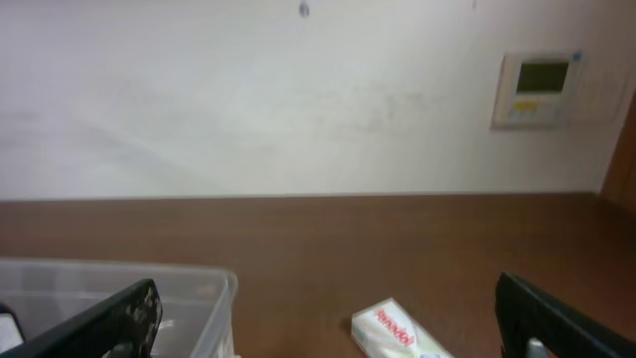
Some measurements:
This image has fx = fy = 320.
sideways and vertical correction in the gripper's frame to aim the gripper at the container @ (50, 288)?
24.3 cm to the left and 14.2 cm down
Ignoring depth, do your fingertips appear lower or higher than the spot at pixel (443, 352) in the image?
higher
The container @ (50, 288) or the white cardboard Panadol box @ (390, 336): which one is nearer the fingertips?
the white cardboard Panadol box
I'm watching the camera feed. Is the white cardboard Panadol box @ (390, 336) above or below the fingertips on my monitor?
below
